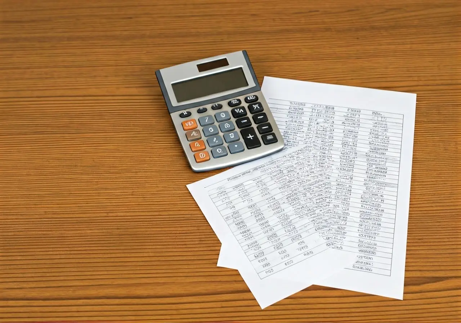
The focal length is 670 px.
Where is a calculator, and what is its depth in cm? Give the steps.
Pixel: (219, 111)
Edges: (181, 64), (256, 158)
Size in the image = √((256 - 181)² + (158 - 64)²) = 120 px
Physical size ≈ 16.6 cm
Distance from the camera = focal length · physical size / size in the image = 670 · 16.6 / 120 = 92.7 cm
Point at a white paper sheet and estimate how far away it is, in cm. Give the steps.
Pixel: (354, 172)
Edges: (330, 85), (389, 296)
Size in the image = √((389 - 330)² + (296 - 85)²) = 219 px
Physical size ≈ 29.5 cm
Distance from the camera = focal length · physical size / size in the image = 670 · 29.5 / 219 = 90.3 cm
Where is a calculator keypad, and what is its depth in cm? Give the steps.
Pixel: (228, 132)
Edges: (181, 138), (276, 126)
Size in the image = √((276 - 181)² + (138 - 126)²) = 96 px
Physical size ≈ 12.8 cm
Distance from the camera = focal length · physical size / size in the image = 670 · 12.8 / 96 = 89.3 cm
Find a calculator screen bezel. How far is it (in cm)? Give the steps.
Pixel: (194, 73)
Edges: (161, 88), (254, 71)
Size in the image = √((254 - 161)² + (88 - 71)²) = 95 px
Physical size ≈ 13.3 cm
Distance from the camera = focal length · physical size / size in the image = 670 · 13.3 / 95 = 93.8 cm
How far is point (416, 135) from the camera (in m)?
0.926
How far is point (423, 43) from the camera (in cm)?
102.6
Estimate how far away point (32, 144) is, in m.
0.929
